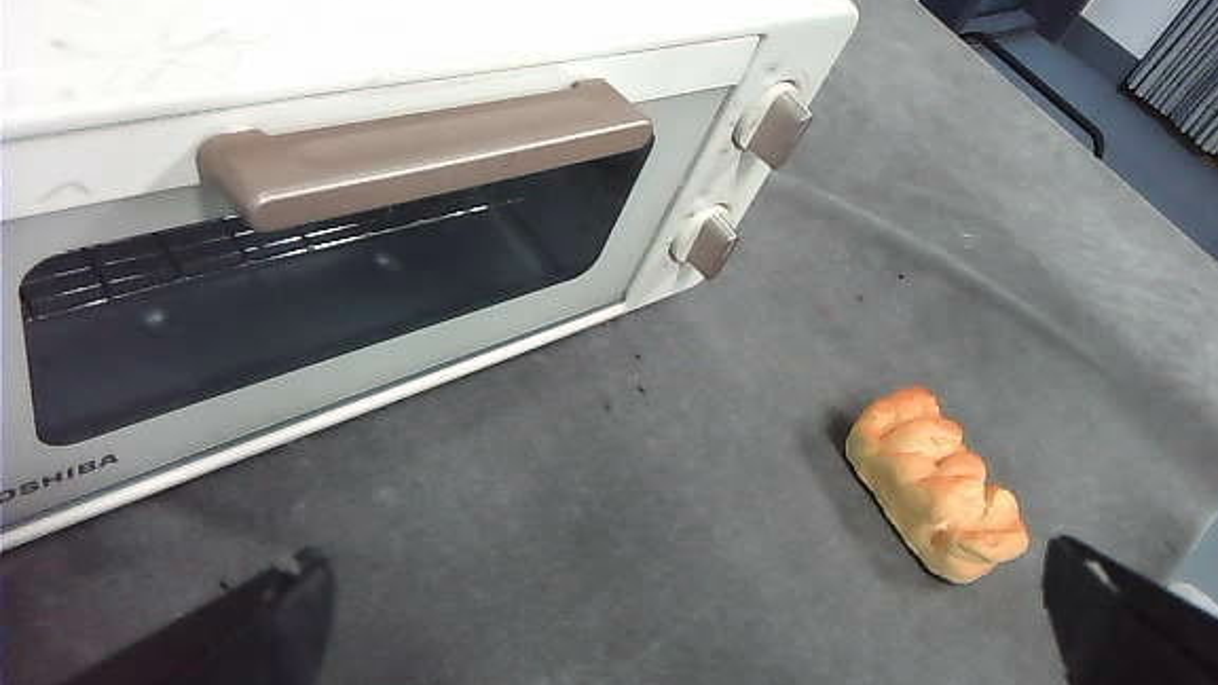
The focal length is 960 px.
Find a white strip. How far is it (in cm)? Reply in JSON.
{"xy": [96, 506], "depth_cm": 32.6}
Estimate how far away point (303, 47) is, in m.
0.252
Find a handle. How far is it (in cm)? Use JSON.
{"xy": [284, 180], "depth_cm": 23.7}
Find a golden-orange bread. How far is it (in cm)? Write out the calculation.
Pixel: (961, 523)
Opposite edges: (870, 404), (995, 564)
Apparent span = sqrt((995 - 870)^2 + (564 - 404)^2) = 203 px
True span: about 10.2 cm
Distance = focal length * true span / apparent span = 960 * 10.2 / 203 = 48.2 cm
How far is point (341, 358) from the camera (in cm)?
36.1
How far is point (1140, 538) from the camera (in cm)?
59.3
